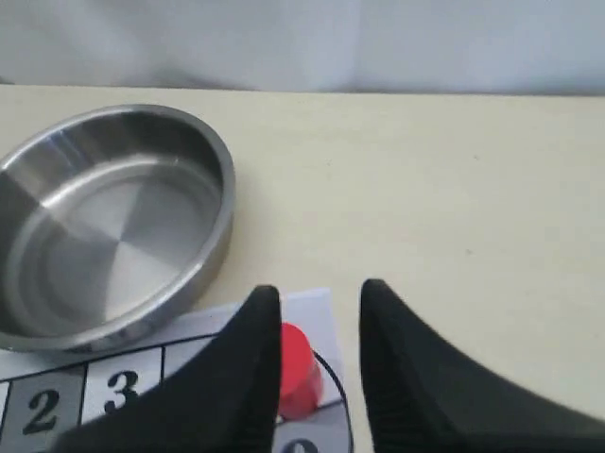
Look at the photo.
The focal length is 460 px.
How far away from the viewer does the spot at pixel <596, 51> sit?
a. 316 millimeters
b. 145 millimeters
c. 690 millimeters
a
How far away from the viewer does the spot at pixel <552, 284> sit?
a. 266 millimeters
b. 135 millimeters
a
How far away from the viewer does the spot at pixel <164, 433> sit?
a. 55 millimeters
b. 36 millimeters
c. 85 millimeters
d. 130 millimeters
a
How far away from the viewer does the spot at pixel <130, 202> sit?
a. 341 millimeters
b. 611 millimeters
a
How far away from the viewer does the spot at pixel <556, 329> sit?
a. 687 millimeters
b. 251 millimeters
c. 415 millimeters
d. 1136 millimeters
b
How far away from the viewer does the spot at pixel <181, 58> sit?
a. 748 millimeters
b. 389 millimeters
b
